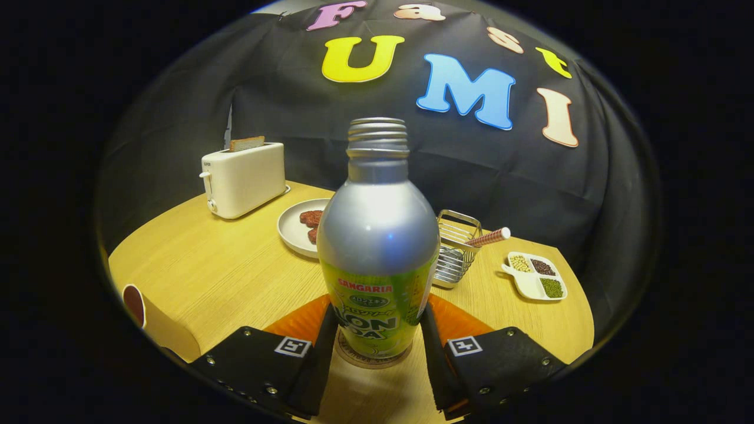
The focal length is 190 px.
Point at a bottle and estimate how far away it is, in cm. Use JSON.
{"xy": [378, 233], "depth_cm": 7.3}
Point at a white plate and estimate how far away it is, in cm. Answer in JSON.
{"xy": [291, 230], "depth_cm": 35.0}
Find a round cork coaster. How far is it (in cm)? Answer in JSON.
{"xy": [357, 360], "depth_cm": 14.3}
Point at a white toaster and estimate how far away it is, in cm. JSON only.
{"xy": [242, 174], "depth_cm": 35.2}
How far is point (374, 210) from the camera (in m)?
0.076
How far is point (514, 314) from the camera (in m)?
0.211
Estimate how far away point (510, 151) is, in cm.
45.6
